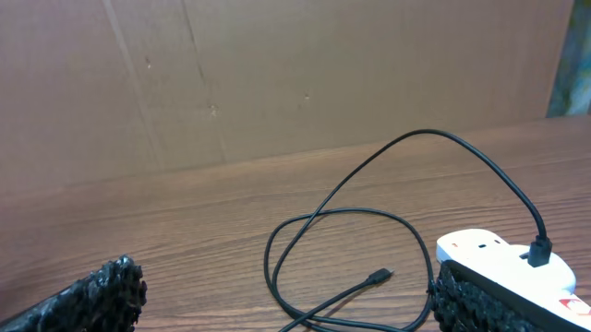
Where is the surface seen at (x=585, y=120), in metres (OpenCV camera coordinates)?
(0.548, -0.083, 0.555)

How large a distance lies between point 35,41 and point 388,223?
27.76 inches

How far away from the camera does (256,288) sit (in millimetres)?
327

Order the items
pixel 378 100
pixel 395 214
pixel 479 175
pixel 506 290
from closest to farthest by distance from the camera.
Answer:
pixel 506 290 < pixel 395 214 < pixel 479 175 < pixel 378 100

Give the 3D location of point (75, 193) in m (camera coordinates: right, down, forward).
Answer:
(-0.467, 0.061, 0.637)

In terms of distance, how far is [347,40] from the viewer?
0.550m

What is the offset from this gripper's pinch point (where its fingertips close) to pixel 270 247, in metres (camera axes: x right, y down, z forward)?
(-0.029, 0.071, 0.286)

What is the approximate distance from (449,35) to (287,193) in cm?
41.2

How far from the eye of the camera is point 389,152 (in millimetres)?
569

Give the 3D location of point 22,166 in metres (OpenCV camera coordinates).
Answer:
(-0.607, 0.004, 0.667)

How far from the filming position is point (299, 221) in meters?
0.420

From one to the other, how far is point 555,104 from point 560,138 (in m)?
0.129

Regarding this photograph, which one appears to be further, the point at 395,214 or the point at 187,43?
the point at 187,43

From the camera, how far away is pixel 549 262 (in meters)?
0.227

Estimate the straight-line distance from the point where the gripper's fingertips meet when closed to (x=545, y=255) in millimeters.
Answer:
231

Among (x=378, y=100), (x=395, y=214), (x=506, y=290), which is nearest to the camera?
(x=506, y=290)

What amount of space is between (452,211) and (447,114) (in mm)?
290

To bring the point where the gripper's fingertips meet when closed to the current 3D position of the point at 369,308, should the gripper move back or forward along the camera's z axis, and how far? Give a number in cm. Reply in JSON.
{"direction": "forward", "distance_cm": 18.9}

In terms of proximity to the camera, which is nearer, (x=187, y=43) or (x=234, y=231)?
(x=234, y=231)

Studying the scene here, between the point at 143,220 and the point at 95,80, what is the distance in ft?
1.026

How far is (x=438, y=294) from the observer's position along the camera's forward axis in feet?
0.311

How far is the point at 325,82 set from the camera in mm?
582

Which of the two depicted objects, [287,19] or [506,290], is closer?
[506,290]

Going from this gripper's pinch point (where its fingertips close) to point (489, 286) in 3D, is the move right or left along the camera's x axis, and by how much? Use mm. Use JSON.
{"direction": "right", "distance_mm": 49}

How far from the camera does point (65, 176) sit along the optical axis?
26.61 inches

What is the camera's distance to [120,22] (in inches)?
21.45

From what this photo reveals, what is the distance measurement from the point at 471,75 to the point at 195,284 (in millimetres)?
597
